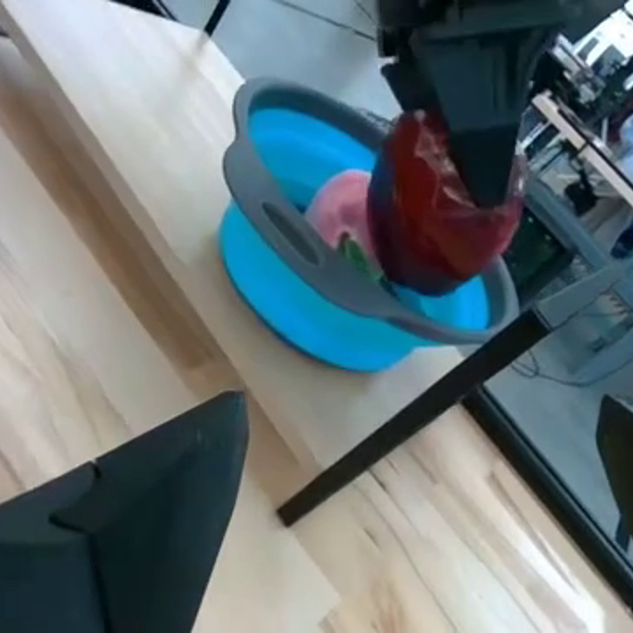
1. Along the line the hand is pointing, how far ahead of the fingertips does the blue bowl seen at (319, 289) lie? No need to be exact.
around 5in
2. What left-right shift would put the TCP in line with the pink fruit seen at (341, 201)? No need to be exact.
left by 1in
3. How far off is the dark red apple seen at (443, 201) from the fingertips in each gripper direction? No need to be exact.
right by 1in, up by 1in, forward by 6in
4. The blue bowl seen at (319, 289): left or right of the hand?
left
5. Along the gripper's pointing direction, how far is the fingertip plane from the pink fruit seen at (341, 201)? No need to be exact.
around 9in
